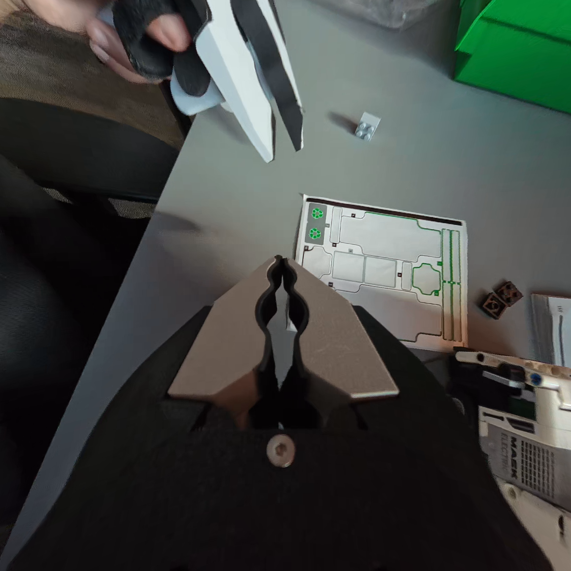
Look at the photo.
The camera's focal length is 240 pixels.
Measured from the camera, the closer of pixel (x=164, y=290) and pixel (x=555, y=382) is pixel (x=555, y=382).
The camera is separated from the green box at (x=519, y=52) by 21.2 centimetres.
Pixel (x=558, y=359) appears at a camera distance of 18.4 centimetres.
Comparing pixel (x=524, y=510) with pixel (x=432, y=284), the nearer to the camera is pixel (x=524, y=510).
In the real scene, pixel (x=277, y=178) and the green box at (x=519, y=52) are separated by 24.1 centimetres, point to point.
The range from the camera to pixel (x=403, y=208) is 21.4 centimetres.
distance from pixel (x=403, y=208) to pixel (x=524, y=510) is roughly 20.1 centimetres
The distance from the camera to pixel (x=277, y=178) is 21.3 centimetres.
